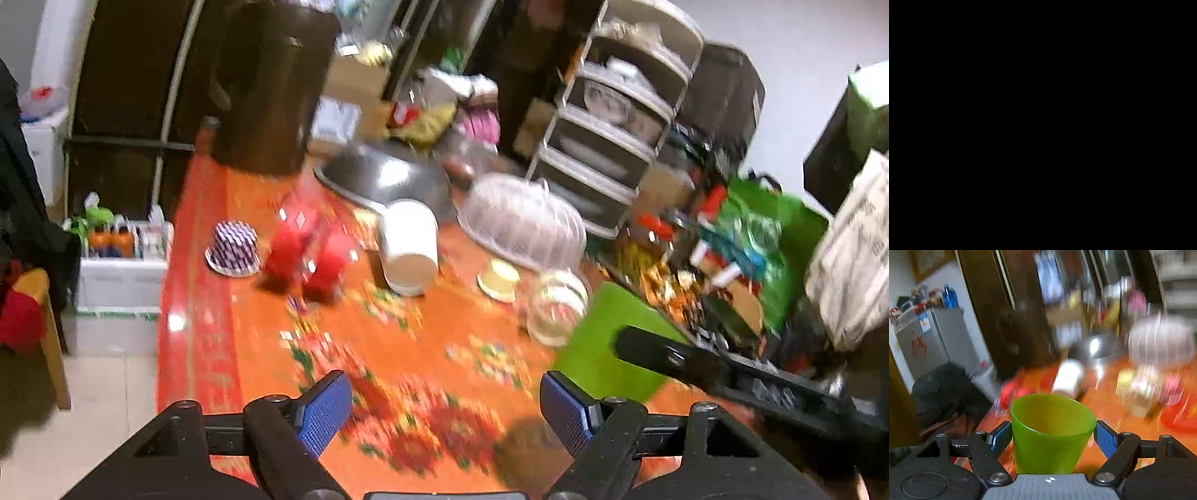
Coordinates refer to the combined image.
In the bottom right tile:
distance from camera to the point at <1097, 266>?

It's roughly 41.3 inches from the lens.

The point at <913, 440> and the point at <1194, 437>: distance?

About 80.3 inches, straight-line.

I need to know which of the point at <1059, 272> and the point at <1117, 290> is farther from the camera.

That's the point at <1059, 272>.

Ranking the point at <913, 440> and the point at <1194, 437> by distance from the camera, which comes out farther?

The point at <913, 440> is more distant.

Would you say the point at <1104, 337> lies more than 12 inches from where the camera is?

Yes.

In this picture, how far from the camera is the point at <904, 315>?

Approximately 47.4 inches.

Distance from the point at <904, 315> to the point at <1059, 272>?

My estimate is 53.6 inches.

